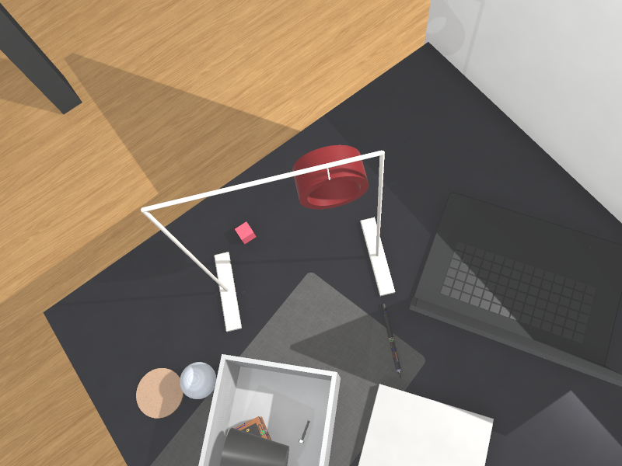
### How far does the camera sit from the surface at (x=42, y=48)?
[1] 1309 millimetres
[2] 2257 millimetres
[2]

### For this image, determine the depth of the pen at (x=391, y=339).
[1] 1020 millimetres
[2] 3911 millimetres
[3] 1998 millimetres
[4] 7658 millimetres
[1]

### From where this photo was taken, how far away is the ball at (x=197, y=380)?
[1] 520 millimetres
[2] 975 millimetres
[2]

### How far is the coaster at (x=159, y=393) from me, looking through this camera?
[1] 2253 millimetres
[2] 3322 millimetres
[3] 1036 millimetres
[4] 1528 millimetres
[3]

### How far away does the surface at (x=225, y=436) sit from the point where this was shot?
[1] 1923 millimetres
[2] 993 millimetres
[2]

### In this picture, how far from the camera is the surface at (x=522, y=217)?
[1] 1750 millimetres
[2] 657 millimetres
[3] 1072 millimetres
[3]

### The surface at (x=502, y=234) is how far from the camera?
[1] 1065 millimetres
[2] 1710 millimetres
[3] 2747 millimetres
[1]

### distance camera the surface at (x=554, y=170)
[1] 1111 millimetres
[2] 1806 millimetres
[1]

